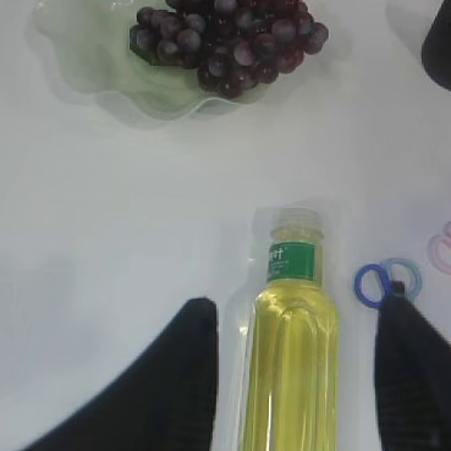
For the blue scissors to be centred across the width of the image, it must move to the left.
Horizontal move in the image needed to bring the bottle to the blue scissors: right.
The blue scissors is the target; the vertical direction the bottle needs to travel in the image is up.
